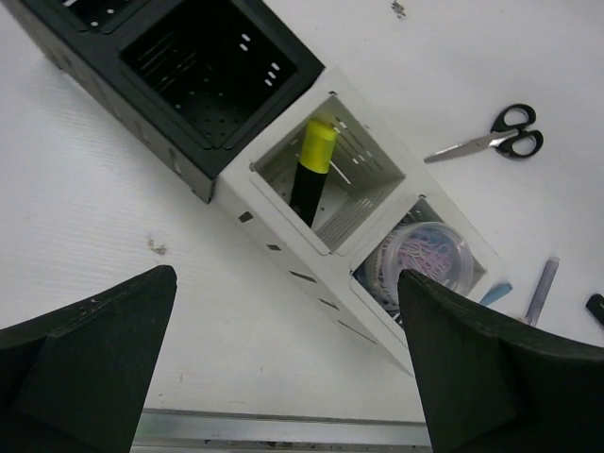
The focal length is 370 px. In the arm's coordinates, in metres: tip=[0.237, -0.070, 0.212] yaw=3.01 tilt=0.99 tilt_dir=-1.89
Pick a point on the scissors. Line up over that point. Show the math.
Scissors: at (504, 136)
Going straight down, the gripper lands at: (232, 266)
Gap right in the image ≈ 0.304 m
Gap up in the image ≈ 0.150 m
Image right, in the arm's axes = (cos(yaw), sin(yaw)) = (cos(3.01), sin(3.01)) = (-0.991, 0.131)
Image up, in the arm's axes = (-sin(yaw), cos(yaw)) = (-0.131, -0.991)
Move = gap right × image right + gap up × image up = 0.304 × (-0.991, 0.131) + 0.150 × (-0.131, -0.991) = (-0.321, -0.109) m
Target = tip + move = (0.237, -0.070) + (-0.321, -0.109) = (-0.084, -0.179) m
Length of the move = √((-0.321)² + (-0.109)²) = 0.339 m
Lined up before the move (within 0.02 m)? 0.339 ≥ 0.02, so no
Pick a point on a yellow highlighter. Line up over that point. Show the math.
Yellow highlighter: at (319, 141)
Going straight down, the gripper lands at: (232, 266)
Gap right in the image ≈ 0.048 m
Gap up in the image ≈ 0.091 m
Image right, in the arm's axes = (cos(yaw), sin(yaw)) = (cos(3.01), sin(3.01)) = (-0.991, 0.131)
Image up, in the arm's axes = (-sin(yaw), cos(yaw)) = (-0.131, -0.991)
Move = gap right × image right + gap up × image up = 0.048 × (-0.991, 0.131) + 0.091 × (-0.131, -0.991) = (-0.059, -0.084) m
Target = tip + move = (0.237, -0.070) + (-0.059, -0.084) = (0.178, -0.154) m
Length of the move = √((-0.059)² + (-0.084)²) = 0.103 m
Lined up before the move (within 0.02 m)? 0.103 ≥ 0.02, so no
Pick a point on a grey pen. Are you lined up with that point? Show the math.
Grey pen: at (550, 269)
Going straight down, the gripper lands at: (232, 266)
Gap right in the image ≈ 0.366 m
Gap up in the image ≈ -0.002 m
Image right, in the arm's axes = (cos(yaw), sin(yaw)) = (cos(3.01), sin(3.01)) = (-0.991, 0.131)
Image up, in the arm's axes = (-sin(yaw), cos(yaw)) = (-0.131, -0.991)
Move = gap right × image right + gap up × image up = 0.366 × (-0.991, 0.131) + (-0.002) × (-0.131, -0.991) = (-0.362, 0.050) m
Target = tip + move = (0.237, -0.070) + (-0.362, 0.050) = (-0.125, -0.020) m
Length of the move = √((-0.362)² + 0.050²) = 0.365 m
Lined up (within 0.02 m)? 0.365 ≥ 0.02, so no
